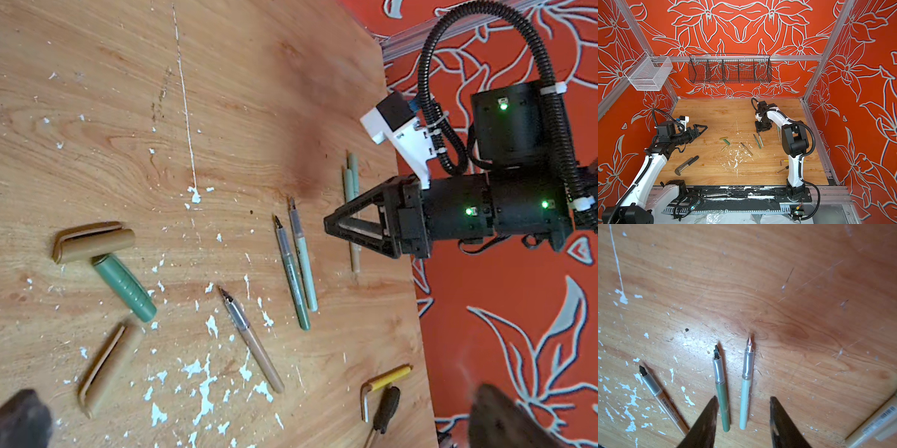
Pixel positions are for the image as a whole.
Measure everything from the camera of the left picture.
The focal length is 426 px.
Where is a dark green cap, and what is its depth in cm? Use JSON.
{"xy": [125, 287], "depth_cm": 30.2}
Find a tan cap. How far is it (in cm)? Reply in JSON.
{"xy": [93, 243], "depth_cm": 29.0}
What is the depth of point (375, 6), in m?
0.826
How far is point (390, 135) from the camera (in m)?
0.414
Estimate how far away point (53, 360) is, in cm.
26.5
